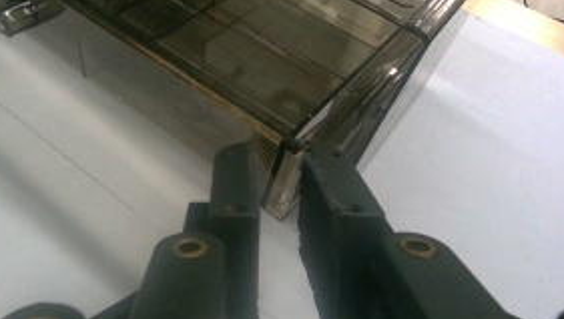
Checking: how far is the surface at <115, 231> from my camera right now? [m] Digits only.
0.184
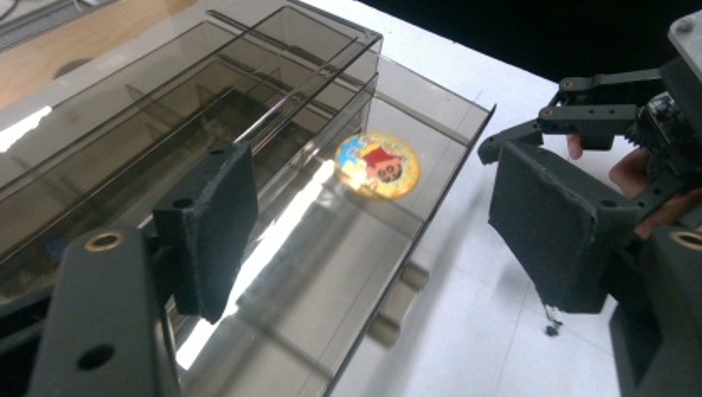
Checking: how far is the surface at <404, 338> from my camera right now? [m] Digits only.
0.212
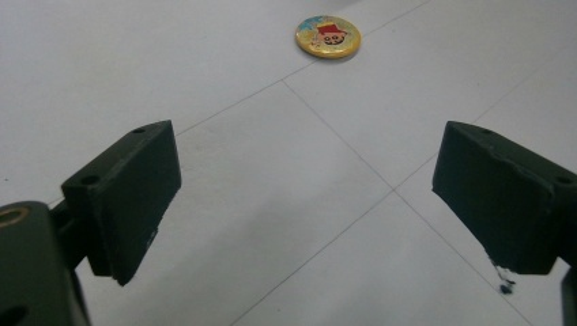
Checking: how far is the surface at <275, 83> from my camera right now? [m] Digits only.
0.180
